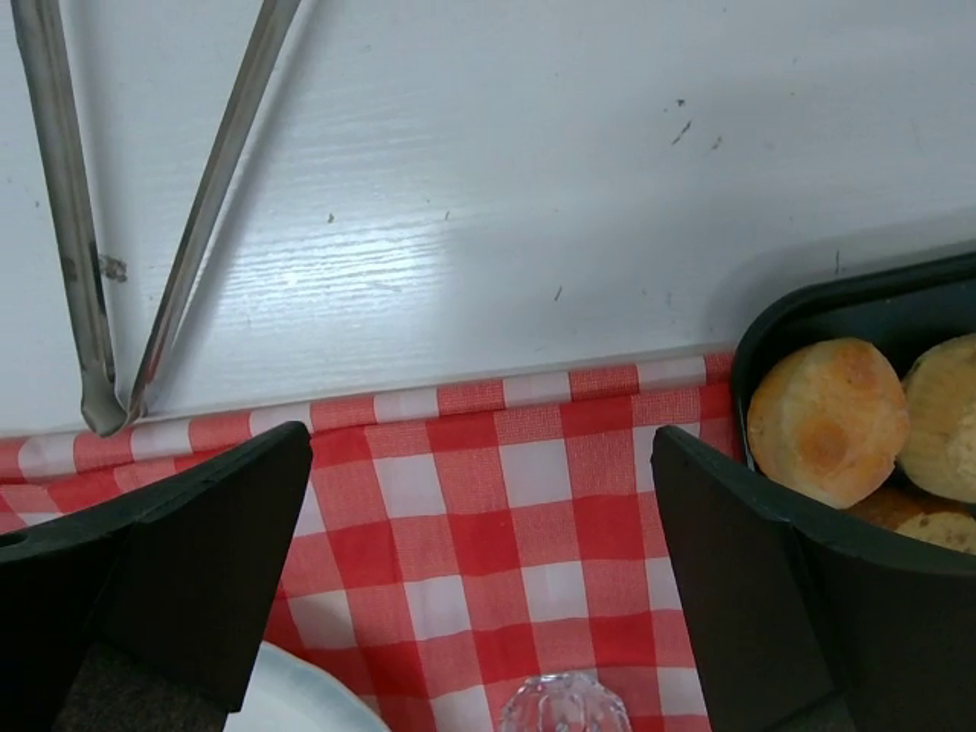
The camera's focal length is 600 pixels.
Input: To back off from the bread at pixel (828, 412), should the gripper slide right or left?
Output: Left
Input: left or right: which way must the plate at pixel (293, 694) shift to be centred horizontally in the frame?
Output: Right
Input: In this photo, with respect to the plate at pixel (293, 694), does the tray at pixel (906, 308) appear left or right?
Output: Right
